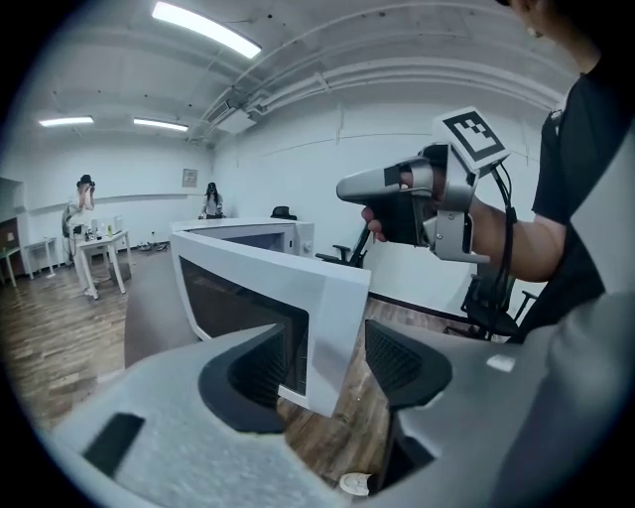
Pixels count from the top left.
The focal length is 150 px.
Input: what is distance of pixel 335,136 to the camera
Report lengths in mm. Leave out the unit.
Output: 1803
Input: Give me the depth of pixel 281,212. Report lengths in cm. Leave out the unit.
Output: 223.5
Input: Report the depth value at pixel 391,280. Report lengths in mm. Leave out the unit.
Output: 1789
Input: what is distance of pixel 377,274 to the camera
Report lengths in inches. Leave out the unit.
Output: 73.3
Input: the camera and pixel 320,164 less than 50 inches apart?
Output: no
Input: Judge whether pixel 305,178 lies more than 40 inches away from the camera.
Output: yes
